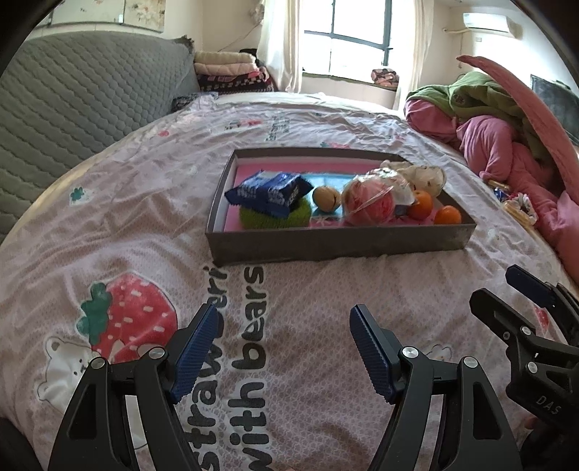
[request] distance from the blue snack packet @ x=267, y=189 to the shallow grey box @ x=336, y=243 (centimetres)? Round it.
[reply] 8
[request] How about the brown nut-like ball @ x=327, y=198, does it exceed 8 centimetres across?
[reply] no
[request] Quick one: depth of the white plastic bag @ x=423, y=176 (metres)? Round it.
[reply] 0.24
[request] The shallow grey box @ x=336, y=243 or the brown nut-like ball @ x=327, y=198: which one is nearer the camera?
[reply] shallow grey box
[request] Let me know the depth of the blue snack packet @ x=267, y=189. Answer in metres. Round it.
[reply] 0.20
